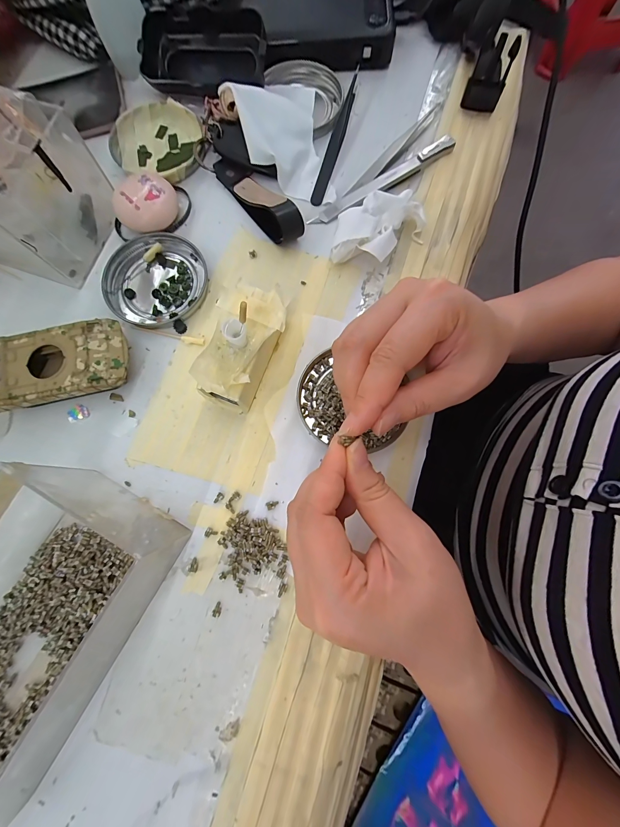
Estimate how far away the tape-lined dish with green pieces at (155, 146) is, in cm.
27.1
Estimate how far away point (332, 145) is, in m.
0.263
